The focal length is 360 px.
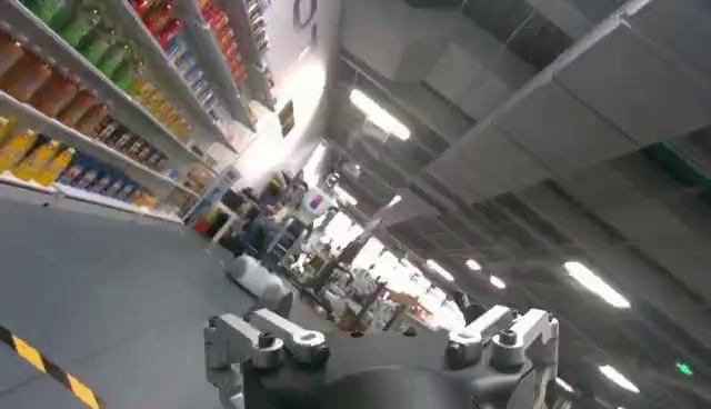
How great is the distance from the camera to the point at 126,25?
1.653m

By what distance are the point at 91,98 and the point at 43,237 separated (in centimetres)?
67.6

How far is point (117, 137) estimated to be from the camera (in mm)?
2169

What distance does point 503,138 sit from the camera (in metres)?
3.953

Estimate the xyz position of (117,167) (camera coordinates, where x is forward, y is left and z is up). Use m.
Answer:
(2.380, 1.600, 0.282)

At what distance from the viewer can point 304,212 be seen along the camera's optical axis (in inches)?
147.59

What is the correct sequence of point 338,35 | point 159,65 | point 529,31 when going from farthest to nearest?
point 338,35
point 529,31
point 159,65

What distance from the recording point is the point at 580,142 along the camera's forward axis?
3255 mm

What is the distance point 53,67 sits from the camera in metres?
1.480

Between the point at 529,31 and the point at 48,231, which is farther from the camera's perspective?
the point at 529,31

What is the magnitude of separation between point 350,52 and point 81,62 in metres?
4.143

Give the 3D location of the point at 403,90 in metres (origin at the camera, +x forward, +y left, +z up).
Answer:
(5.060, -0.638, 1.664)

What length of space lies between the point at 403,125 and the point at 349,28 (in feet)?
5.275

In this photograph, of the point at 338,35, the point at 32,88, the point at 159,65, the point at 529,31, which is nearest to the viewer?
the point at 32,88

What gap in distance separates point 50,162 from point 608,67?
11.178 feet

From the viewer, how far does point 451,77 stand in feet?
14.152

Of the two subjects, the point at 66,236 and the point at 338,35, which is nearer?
the point at 66,236

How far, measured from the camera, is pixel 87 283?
1.479 m

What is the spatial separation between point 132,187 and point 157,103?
78.0 cm

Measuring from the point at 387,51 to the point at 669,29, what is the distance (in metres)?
3.094

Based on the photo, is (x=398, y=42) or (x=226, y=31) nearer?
(x=226, y=31)

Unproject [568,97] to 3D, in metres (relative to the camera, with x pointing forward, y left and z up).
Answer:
(2.937, -1.720, 0.920)

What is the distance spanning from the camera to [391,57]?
4694 millimetres
